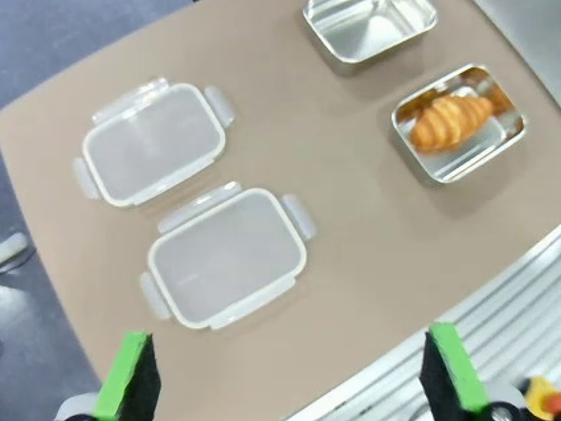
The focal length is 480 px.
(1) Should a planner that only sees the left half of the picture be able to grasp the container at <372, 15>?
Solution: no
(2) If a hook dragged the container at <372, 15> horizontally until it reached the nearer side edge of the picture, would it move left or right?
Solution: right
